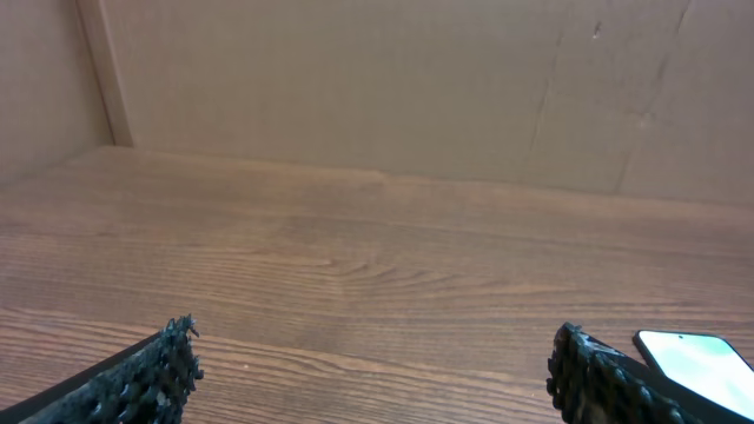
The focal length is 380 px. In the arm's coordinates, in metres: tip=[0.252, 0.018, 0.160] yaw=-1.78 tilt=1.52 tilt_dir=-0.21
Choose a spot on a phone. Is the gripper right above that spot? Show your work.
Phone: pixel (695, 358)
Where the gripper would land: below the picture
Gap right in the picture ≈ 0.267 m
Gap up in the picture ≈ 0.144 m
Picture right, in the arm's axes = (cos(yaw), sin(yaw)) = (cos(-1.78), sin(-1.78)) = (-0.208, -0.978)
Picture up, in the arm's axes = (-sin(yaw), cos(yaw)) = (0.978, -0.208)
Move = gap right · picture right + gap up · picture up = 0.267 · (-0.208, -0.978) + 0.144 · (0.978, -0.208) = (0.085, -0.291) m
Target = tip + move = (0.252, 0.018) + (0.085, -0.291) = (0.337, -0.273) m
Distance to move = √(0.085² + (-0.291)²) = 0.303 m
Lined up (within 0.02 m)? 0.303 ≥ 0.02, so no
